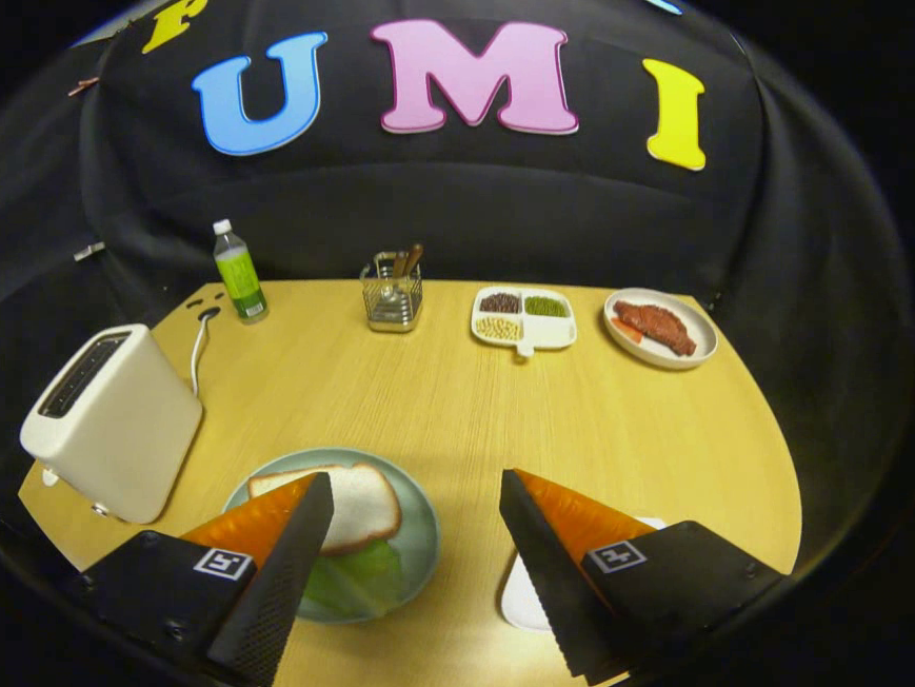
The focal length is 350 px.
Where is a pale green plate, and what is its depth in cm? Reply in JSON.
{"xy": [416, 541], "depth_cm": 25.1}
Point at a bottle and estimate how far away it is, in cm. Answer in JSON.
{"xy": [229, 251], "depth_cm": 50.9}
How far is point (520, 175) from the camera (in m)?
0.547
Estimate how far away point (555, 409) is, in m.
0.377
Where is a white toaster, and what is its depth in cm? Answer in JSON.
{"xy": [131, 404], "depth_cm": 25.0}
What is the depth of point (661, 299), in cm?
50.9
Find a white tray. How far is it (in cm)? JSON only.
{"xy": [548, 332], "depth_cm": 47.4}
